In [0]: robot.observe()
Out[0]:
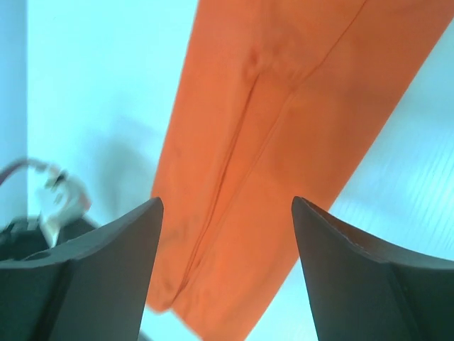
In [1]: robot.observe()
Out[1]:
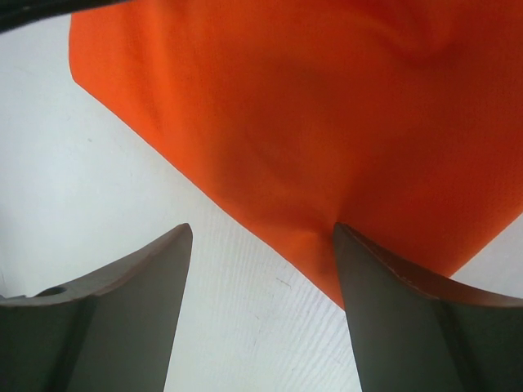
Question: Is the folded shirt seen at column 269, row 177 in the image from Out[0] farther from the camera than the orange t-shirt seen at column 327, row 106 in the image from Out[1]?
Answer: yep

